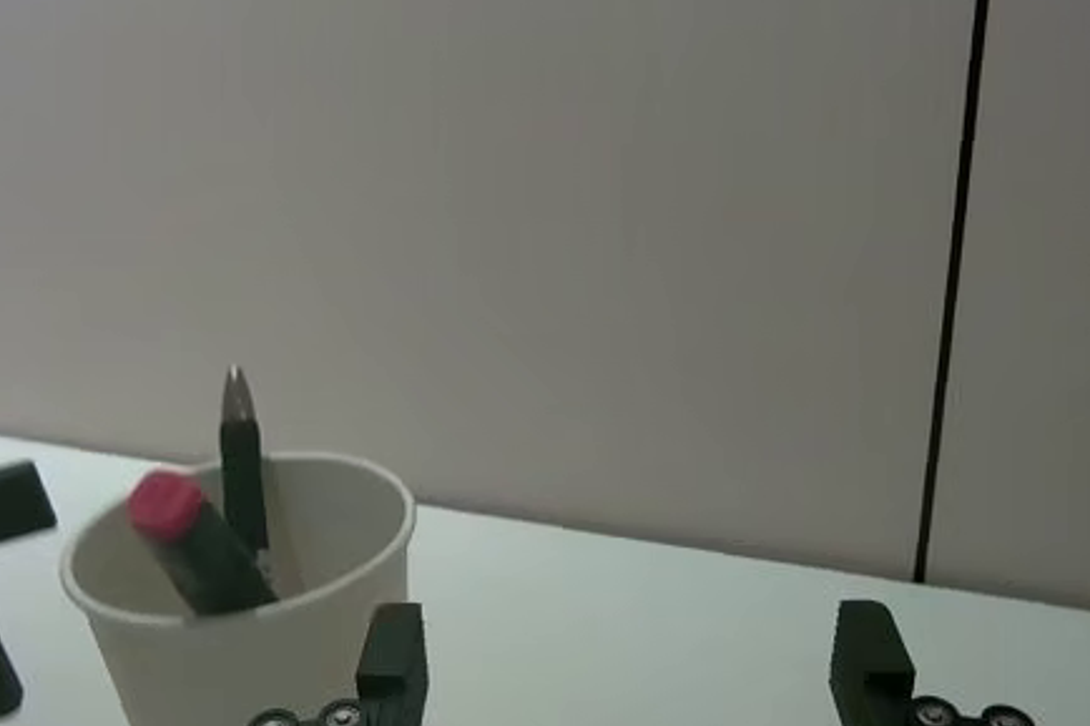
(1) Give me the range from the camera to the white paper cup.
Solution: 8.8 in
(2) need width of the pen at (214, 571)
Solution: 0.6 in
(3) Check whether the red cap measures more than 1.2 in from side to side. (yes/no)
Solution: no
